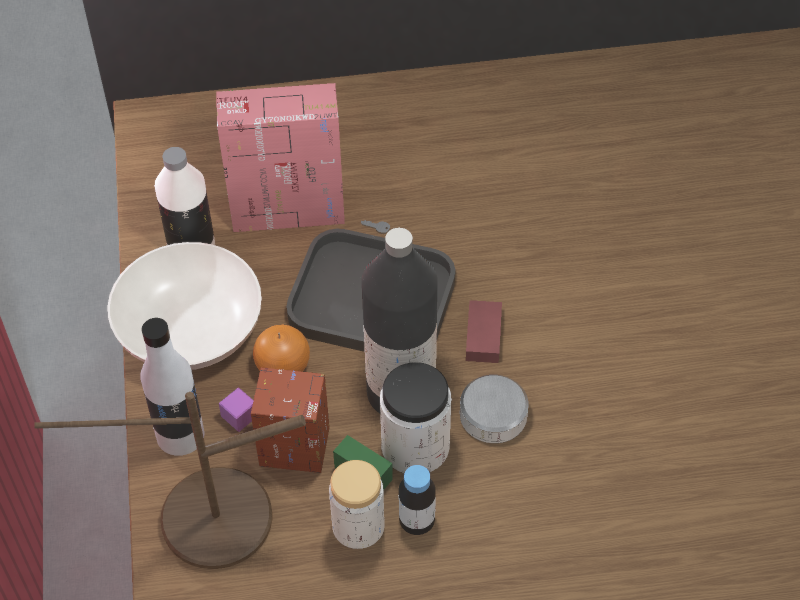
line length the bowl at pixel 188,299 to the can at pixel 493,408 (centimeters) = 44
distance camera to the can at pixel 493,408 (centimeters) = 187
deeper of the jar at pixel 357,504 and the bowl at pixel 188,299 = bowl
